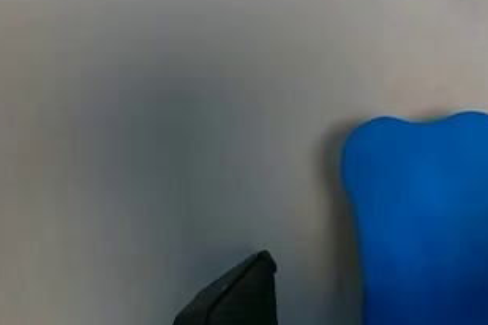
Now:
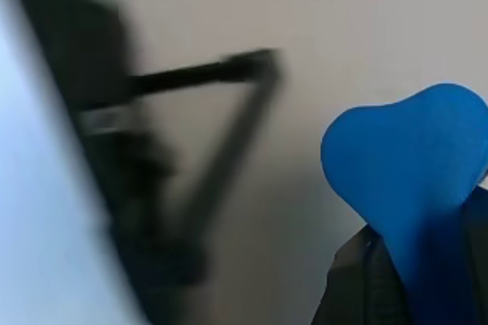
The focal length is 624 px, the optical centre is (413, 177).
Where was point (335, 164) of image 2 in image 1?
moved
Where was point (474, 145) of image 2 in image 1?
moved
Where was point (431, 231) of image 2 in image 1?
moved
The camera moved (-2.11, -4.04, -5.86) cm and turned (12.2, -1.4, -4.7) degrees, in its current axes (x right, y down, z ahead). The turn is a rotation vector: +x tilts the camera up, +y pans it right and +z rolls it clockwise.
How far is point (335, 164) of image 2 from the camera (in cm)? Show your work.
Match in image 1: it moved, so can't triangulate
Depth ≈ 12.6 cm
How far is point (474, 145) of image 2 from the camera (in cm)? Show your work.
Match in image 1: it moved, so can't triangulate
Depth ≈ 12.4 cm
